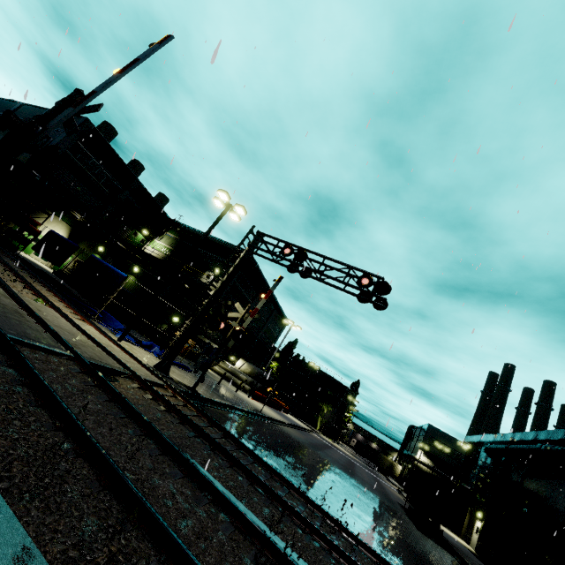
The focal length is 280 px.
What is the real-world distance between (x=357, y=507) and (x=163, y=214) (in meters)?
42.0

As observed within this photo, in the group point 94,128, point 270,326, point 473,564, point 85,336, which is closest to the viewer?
point 85,336

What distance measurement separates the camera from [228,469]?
7.52 m

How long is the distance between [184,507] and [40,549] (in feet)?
7.80

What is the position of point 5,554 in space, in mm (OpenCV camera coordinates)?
(-2484, 2444, 2535)

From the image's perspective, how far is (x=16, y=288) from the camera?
12.0 metres

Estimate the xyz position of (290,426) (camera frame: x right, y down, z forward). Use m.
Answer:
(0.85, 16.38, 32.06)

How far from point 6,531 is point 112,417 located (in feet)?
11.8

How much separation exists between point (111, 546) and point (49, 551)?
61 centimetres

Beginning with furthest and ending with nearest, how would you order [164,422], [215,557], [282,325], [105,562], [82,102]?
1. [282,325]
2. [164,422]
3. [82,102]
4. [215,557]
5. [105,562]

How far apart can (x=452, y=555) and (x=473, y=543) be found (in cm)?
1467

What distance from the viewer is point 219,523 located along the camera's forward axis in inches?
193

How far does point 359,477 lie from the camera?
92.3 feet

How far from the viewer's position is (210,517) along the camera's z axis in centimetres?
488

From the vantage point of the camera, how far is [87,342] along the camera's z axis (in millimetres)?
10367

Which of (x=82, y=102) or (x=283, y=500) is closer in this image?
(x=82, y=102)

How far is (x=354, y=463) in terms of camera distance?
43031 millimetres

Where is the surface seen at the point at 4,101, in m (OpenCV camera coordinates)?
(-39.19, -25.61, 39.88)

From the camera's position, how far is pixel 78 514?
3.30 m

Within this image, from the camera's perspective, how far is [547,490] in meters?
20.8

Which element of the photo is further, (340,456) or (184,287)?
(340,456)

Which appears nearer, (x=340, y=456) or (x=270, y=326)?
(x=340, y=456)

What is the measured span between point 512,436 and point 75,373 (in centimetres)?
3496
